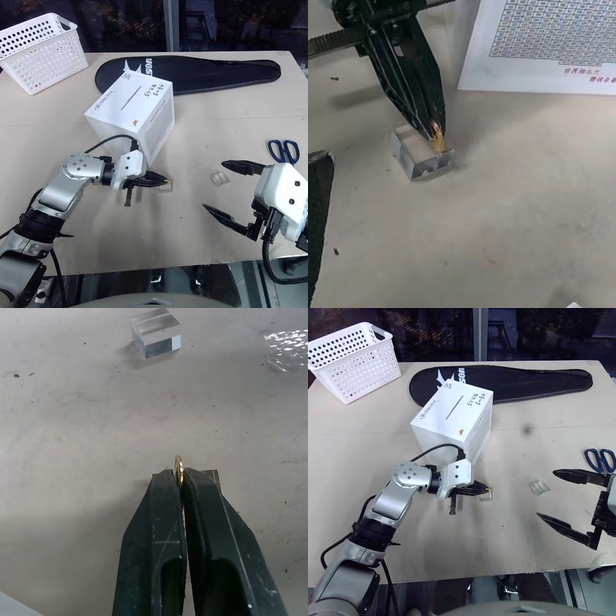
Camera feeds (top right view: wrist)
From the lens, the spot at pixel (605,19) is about 299 millimeters away.
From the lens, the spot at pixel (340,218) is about 251 millimeters away.
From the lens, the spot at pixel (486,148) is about 308 millimeters away.
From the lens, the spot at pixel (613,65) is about 329 millimeters away.
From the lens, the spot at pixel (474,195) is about 282 millimeters away.
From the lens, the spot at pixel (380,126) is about 296 millimeters away.
